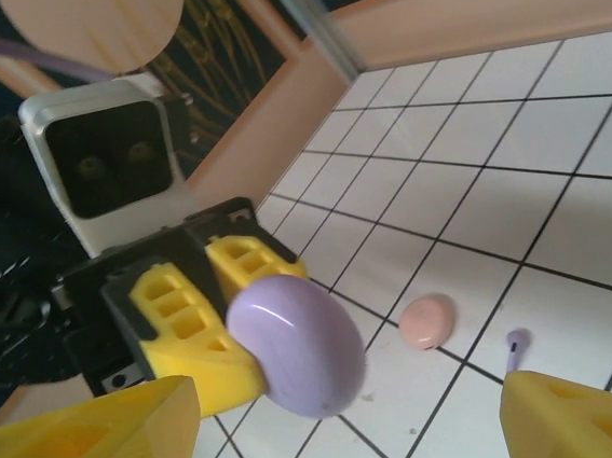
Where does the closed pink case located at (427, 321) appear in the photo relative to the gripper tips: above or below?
above
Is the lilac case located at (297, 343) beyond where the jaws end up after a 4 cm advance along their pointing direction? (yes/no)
no
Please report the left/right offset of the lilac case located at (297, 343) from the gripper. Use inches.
left 0.5 in
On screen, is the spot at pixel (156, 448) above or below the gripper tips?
below
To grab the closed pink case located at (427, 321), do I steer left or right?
right
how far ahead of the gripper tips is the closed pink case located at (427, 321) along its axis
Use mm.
~236 mm
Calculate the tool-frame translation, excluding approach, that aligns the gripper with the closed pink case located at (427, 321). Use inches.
right 2.9 in, down 6.3 in
